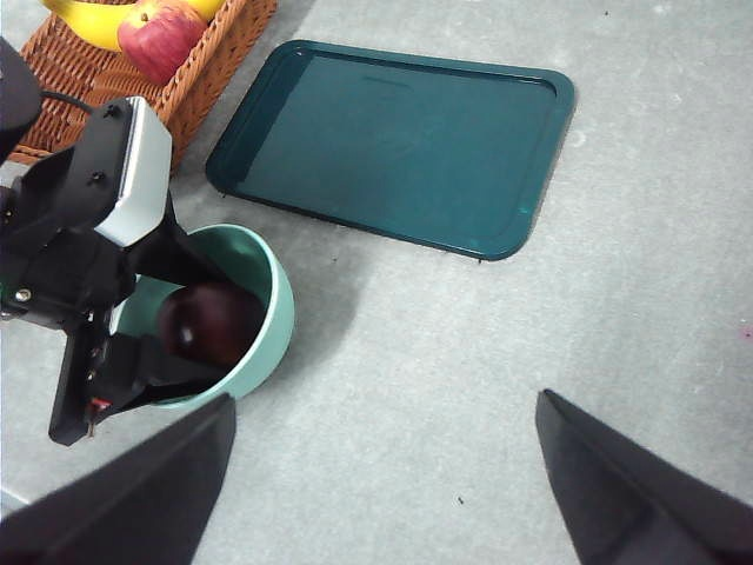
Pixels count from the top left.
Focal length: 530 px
> remaining gripper advance to the teal bowl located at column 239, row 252 (centimetres)? A rough figure will do.
22 centimeters
> The teal bowl left of the gripper? True or false?
true
